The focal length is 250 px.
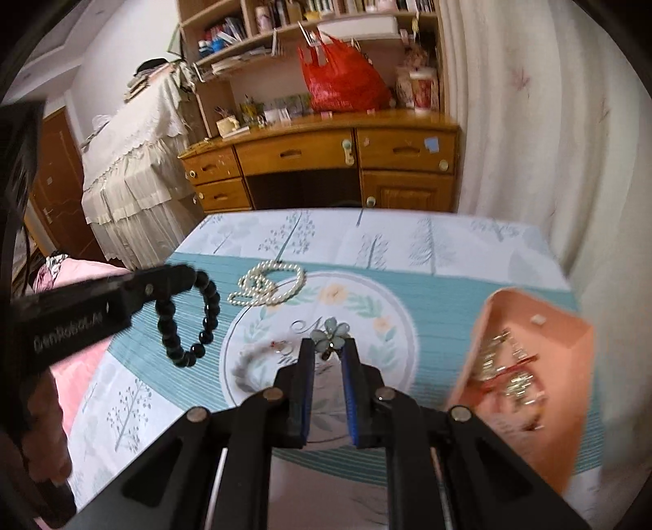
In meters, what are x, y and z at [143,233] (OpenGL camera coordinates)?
(-1.165, 0.297, -1.250)

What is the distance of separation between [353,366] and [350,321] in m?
0.169

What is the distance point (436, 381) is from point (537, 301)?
0.128 meters

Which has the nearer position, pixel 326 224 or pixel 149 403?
pixel 149 403

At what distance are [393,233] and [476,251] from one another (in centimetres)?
12.5

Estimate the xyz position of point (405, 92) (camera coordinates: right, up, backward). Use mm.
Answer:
(349, 837, -839)

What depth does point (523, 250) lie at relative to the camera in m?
0.282

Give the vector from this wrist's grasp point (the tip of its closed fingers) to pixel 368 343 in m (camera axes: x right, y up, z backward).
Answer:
(0.039, -0.026, -0.107)

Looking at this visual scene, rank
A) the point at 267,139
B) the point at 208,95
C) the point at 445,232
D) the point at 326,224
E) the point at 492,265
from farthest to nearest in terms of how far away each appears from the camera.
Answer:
the point at 208,95 → the point at 267,139 → the point at 326,224 → the point at 445,232 → the point at 492,265

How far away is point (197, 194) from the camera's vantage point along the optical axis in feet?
3.629

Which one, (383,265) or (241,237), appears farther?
(241,237)

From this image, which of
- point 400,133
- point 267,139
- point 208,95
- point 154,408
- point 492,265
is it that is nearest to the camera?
point 154,408

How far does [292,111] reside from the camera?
0.934 metres

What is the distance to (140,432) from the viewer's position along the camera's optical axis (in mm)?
183

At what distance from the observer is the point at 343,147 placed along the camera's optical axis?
2.547ft

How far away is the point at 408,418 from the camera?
2.40 inches

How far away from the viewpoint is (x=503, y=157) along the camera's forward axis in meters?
0.363

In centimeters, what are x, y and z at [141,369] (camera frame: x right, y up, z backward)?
(-24.4, -11.8, -24.5)

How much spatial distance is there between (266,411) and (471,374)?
191mm

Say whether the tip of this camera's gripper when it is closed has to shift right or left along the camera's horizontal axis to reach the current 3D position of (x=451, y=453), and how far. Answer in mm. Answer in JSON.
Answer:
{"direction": "right", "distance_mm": 33}

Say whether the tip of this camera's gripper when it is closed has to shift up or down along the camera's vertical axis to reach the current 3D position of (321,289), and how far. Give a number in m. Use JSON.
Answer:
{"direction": "up", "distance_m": 0.025}

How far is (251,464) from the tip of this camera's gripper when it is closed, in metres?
0.087

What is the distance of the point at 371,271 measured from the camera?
0.304 m

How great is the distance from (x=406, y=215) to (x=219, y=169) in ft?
3.049

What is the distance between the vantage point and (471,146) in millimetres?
517

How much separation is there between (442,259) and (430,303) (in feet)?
0.248

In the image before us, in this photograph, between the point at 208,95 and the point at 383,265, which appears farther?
the point at 208,95
